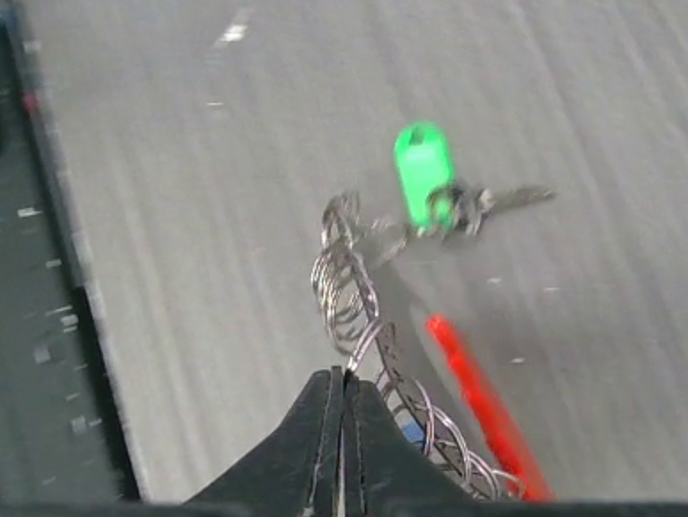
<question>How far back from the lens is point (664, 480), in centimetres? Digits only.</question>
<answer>26.3</answer>
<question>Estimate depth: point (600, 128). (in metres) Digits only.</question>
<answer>0.292</answer>
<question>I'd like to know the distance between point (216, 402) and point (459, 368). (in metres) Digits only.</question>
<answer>0.106</answer>
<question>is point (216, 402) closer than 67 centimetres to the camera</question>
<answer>yes</answer>
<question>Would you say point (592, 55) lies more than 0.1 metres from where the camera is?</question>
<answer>yes</answer>
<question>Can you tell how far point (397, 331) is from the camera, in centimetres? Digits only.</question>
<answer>29.2</answer>
